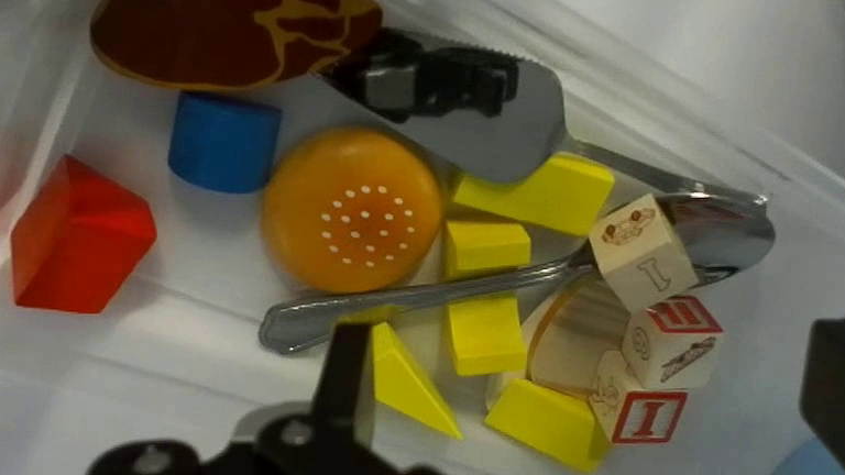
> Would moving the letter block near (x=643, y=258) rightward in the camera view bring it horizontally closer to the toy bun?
no
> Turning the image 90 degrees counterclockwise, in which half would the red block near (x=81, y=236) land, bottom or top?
bottom
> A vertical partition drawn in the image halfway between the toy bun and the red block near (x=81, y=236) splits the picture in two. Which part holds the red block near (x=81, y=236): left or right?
left
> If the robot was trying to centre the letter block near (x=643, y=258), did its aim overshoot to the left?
yes
